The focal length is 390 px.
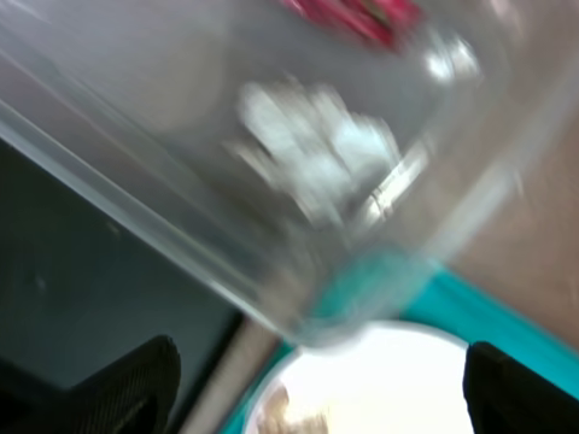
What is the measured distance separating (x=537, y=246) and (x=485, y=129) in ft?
0.279

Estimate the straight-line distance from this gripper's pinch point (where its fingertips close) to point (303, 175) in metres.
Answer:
0.136

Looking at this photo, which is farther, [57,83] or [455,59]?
[57,83]

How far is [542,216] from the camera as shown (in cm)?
24.1

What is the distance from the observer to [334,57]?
0.238 m

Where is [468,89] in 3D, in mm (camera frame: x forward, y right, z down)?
(233, 111, -79)

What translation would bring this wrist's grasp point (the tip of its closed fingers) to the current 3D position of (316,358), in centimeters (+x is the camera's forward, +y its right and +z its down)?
(16.4, 1.1, 6.0)

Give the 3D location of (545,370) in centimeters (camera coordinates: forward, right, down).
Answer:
(25.5, 17.8, 10.7)

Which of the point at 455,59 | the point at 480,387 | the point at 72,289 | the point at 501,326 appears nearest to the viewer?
the point at 480,387

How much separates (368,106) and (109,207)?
0.587 feet

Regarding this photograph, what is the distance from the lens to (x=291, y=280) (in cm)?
26.2

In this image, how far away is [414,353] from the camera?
25.5 centimetres

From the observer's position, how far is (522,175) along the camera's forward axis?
23.8cm

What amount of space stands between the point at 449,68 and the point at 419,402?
0.220 m

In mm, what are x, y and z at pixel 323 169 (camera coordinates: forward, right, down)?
(217, 20, -26)

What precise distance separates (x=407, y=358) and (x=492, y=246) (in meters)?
0.094

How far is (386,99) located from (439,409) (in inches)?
8.29

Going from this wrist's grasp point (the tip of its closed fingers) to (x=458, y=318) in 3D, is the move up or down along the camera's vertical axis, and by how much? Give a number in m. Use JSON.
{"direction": "down", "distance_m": 0.035}

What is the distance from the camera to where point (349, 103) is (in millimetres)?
241

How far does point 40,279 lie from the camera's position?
276mm

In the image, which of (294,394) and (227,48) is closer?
(227,48)

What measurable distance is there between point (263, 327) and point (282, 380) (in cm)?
3.6

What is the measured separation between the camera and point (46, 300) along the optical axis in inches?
10.95

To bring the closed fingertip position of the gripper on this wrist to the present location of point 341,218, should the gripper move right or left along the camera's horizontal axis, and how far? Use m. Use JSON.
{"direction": "right", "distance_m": 0.027}

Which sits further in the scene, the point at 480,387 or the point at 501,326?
the point at 501,326

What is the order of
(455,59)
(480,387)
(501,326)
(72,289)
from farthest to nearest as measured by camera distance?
(72,289)
(501,326)
(455,59)
(480,387)

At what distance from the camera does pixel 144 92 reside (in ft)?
0.828
